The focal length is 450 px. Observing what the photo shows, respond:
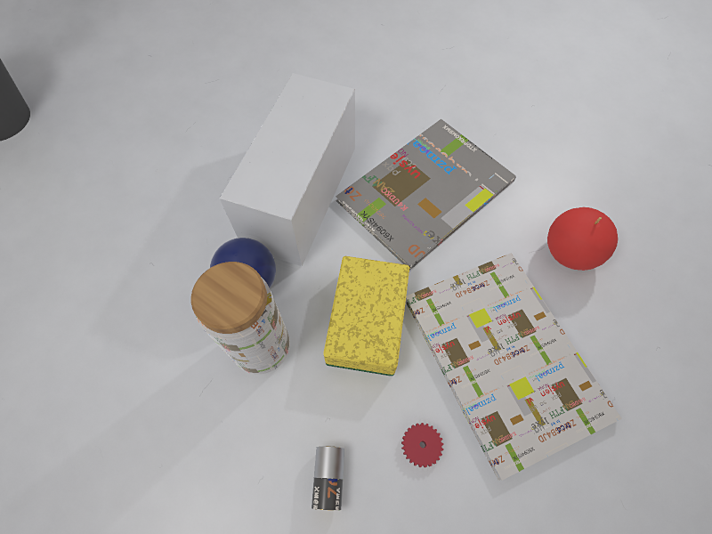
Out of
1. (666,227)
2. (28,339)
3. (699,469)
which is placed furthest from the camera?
(666,227)

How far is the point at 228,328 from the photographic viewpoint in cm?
33.0

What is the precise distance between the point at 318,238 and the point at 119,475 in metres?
0.305

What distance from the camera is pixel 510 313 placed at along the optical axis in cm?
47.4

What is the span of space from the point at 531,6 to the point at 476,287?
1.680 ft

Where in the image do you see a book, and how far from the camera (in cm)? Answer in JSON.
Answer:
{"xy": [509, 365], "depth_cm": 44.9}

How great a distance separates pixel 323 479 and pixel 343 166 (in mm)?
347

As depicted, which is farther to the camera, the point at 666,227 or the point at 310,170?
the point at 666,227

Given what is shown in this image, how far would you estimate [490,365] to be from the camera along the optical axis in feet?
1.474

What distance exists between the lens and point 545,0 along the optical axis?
2.367ft

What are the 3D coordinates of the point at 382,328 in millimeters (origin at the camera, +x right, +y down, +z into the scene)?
(26, 60, 438)

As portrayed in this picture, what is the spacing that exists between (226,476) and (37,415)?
197mm

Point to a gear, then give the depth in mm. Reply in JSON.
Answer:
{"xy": [429, 441], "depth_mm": 420}

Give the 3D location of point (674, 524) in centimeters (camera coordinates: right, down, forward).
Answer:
(28.1, 22.8, 39.8)

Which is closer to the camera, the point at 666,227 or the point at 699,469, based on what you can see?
the point at 699,469

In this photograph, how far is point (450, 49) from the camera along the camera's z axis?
2.196 ft

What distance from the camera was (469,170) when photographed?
21.96 inches

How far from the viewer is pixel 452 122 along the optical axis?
0.606 metres

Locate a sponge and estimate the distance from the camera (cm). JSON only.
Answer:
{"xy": [367, 316], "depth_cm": 44.3}

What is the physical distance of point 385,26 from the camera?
692 millimetres
